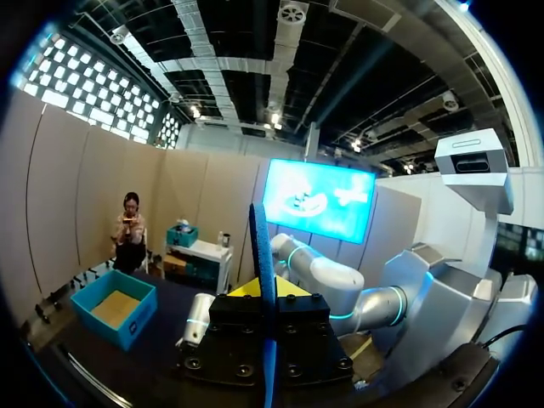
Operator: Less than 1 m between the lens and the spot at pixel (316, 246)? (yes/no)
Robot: no
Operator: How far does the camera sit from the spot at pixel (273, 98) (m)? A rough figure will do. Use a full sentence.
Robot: From the viewpoint of this photo, the spot at pixel (273, 98) is 4.6 m away.
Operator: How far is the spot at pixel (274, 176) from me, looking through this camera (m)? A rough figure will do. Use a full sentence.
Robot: Looking through the camera, the spot at pixel (274, 176) is about 1.8 m away.
